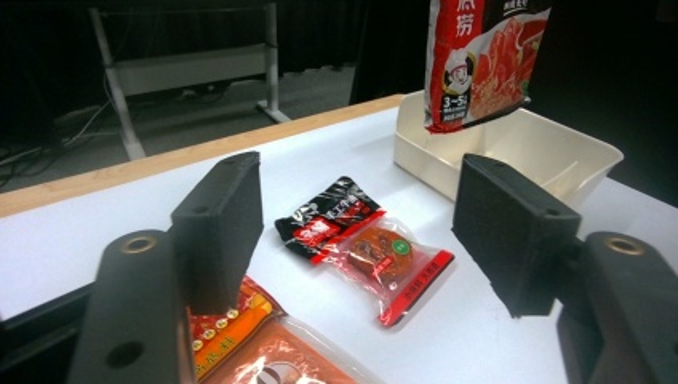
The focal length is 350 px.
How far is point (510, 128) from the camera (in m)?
0.476
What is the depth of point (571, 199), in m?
0.358
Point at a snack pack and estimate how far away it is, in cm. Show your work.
Pixel: (339, 231)
Edge pixels: (309, 202), (422, 294)
Size in pixels = sqrt((422 - 309)^2 + (294 - 202)^2) = 146 px
True size ≈ 15.3 cm
Depth = focal length * true size / size in pixels = 350 * 15.3 / 146 = 36.7 cm
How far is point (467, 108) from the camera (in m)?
0.347
